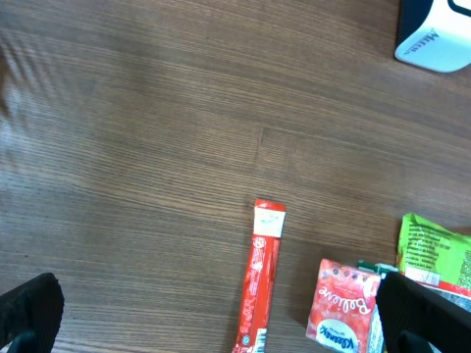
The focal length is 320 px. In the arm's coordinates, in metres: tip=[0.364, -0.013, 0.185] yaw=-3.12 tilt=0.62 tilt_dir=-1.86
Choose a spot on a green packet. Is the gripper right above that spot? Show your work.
Green packet: at (448, 259)
Where the gripper would land: (173, 242)
Offset right in the image ≈ 0.274 m
Offset up in the image ≈ -0.018 m
Image right, in the arm's axes = (cos(yaw), sin(yaw)) = (cos(-3.12), sin(-3.12)) = (-1.000, -0.022)
Image up, in the arm's axes = (-sin(yaw), cos(yaw)) = (0.022, -1.000)
Move = offset right · image right + offset up · image up = 0.274 · (-1.000, -0.022) + (-0.018) · (0.022, -1.000) = (-0.274, 0.012) m
Target = tip + move = (0.364, -0.013) + (-0.274, 0.012) = (0.090, -0.001) m
Distance to move = √((-0.274)² + 0.012²) = 0.274 m
Lined up (within 0.02 m)? 0.274 ≥ 0.02, so no
